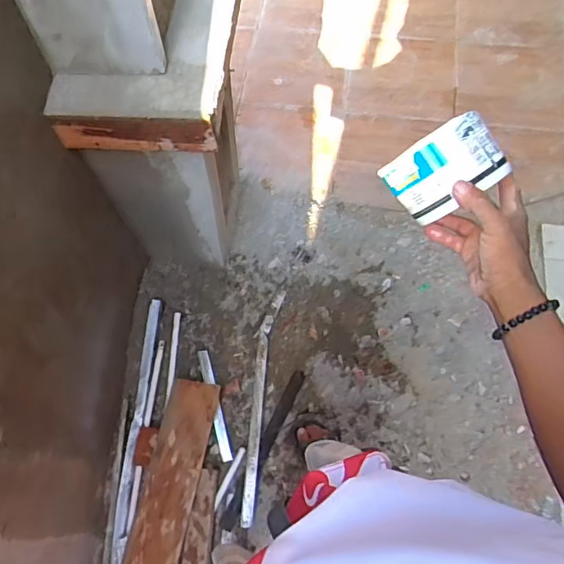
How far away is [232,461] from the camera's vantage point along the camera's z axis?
4.113ft

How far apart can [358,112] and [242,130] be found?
40.0 cm

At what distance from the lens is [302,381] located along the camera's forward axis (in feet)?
4.431

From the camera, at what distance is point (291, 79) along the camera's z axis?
1.757 meters

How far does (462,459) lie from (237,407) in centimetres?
58.3

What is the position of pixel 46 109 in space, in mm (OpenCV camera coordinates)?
(-413, -302, 826)

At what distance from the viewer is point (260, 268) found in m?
1.500

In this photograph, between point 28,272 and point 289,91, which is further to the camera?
point 289,91

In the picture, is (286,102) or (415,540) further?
(286,102)

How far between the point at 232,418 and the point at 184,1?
0.966 metres

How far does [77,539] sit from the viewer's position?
1090 millimetres

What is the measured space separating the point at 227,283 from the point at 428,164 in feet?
3.324

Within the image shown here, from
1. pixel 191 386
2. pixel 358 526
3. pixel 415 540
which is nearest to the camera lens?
pixel 415 540

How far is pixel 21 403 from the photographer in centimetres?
82.8

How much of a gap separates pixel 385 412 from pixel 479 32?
4.243 ft

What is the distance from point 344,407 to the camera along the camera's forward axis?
1.341 m

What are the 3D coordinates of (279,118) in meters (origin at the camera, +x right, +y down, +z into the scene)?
(-0.013, -0.542, 1.639)

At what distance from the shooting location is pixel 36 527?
2.957 feet

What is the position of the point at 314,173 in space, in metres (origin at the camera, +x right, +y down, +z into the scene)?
(0.102, -0.358, 1.642)

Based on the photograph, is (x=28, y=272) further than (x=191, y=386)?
No

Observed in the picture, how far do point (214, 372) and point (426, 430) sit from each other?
56.1 centimetres

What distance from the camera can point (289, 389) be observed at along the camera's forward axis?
52.68 inches

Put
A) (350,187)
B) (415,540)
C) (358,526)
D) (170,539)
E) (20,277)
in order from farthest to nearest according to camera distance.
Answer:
1. (350,187)
2. (170,539)
3. (20,277)
4. (358,526)
5. (415,540)
